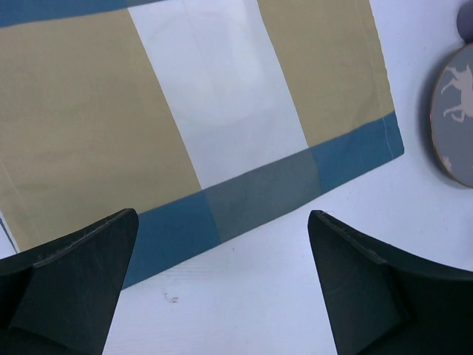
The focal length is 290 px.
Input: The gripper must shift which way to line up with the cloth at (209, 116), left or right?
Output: Left
